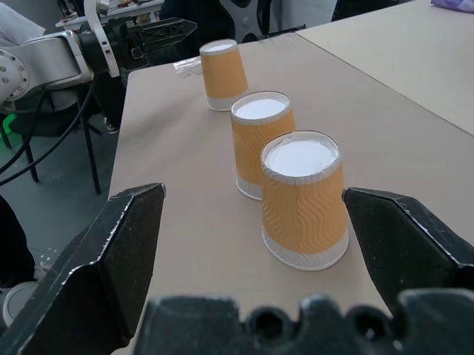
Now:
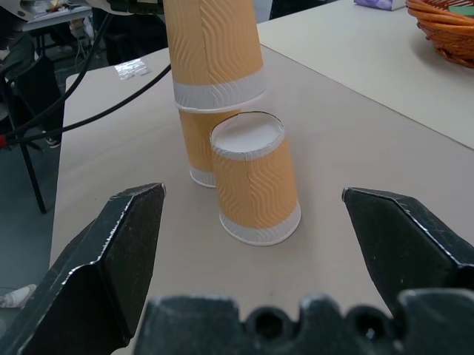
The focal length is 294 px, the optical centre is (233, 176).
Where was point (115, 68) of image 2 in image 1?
[174, 65]
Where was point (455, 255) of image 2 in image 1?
on the gripper
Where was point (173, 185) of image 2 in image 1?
[219, 192]
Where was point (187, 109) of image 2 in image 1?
[240, 121]
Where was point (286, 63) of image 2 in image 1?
[347, 70]
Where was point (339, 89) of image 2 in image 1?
[404, 103]
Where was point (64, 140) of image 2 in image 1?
[121, 135]
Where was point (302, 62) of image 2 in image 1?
[365, 70]
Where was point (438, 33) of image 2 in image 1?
out of view
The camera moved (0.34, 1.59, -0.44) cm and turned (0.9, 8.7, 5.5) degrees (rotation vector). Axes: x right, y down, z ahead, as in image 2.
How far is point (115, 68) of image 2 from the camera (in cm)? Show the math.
Same point in image 1: (174, 65)
Lens distortion: small
With the camera's turn undone = (174, 65) rotated by (-0.9, -8.7, -5.5) degrees = (115, 74)
Shift in y = 74 - 68 = 6 px, too small to triangulate
Depth by eye ≈ 62.2 cm
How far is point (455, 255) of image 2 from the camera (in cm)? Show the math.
Same point in image 1: it moves with the camera, so can't triangulate
Depth by eye ≈ 5.9 cm
